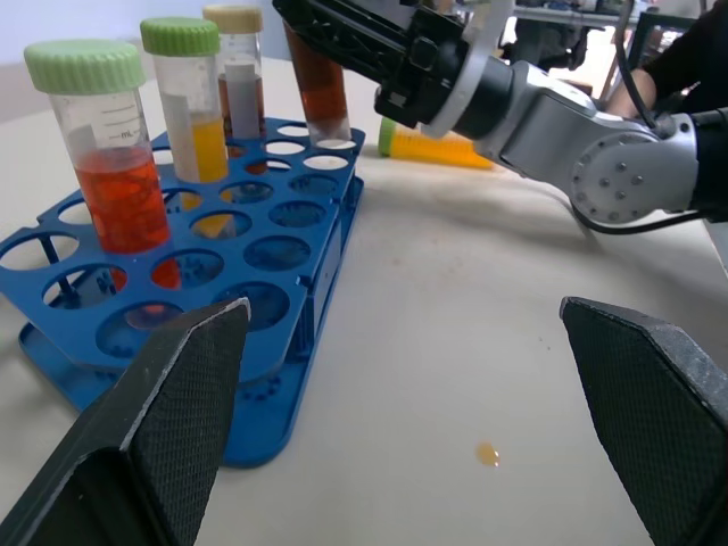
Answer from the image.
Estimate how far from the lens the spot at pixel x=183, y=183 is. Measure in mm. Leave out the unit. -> 238
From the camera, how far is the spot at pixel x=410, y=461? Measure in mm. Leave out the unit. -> 163
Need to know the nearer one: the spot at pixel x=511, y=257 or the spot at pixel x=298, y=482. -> spot at pixel x=298, y=482
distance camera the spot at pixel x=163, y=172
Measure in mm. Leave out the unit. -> 248
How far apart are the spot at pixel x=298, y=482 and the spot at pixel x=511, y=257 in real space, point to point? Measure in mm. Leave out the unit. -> 190
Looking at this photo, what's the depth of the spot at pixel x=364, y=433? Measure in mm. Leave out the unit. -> 172
